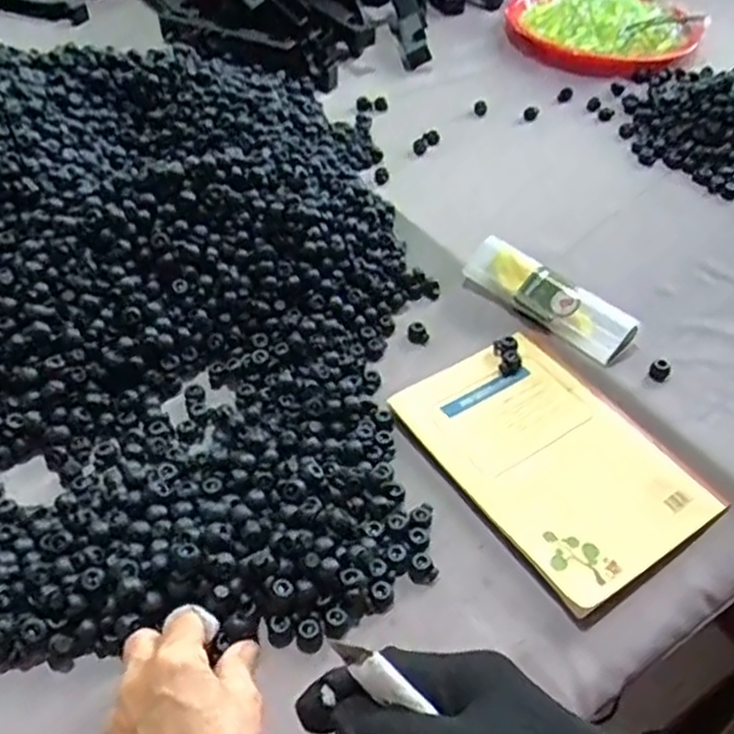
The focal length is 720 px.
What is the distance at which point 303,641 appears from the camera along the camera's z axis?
1.390ft

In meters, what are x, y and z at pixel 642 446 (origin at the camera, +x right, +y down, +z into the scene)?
(0.200, 0.057, 0.519)

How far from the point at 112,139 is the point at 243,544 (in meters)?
0.481

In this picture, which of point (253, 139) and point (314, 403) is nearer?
point (314, 403)

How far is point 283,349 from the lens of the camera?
1.899 feet

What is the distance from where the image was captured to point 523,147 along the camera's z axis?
0.824 metres

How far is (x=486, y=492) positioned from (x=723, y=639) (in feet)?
1.746

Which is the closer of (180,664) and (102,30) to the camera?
(180,664)

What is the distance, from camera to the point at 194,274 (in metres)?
0.592

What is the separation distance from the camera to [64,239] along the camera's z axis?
0.580m

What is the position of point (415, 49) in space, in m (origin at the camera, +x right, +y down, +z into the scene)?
(0.062, -0.409, 0.948)

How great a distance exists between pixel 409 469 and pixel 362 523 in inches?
2.50

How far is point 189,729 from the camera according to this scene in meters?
0.328

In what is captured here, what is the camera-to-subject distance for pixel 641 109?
0.864 m

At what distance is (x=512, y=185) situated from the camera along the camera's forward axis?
2.534 ft

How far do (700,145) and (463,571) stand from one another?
0.582 meters

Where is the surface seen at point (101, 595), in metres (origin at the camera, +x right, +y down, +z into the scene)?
(-0.155, 0.134, 0.423)

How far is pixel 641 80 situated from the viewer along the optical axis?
3.029 feet

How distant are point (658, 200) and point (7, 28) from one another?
947 mm

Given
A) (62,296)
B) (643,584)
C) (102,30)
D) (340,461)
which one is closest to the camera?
(643,584)

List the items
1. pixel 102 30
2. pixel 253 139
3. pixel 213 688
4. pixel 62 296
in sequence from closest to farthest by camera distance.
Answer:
pixel 213 688 → pixel 62 296 → pixel 253 139 → pixel 102 30

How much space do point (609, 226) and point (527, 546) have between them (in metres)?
0.371

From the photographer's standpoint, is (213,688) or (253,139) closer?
(213,688)
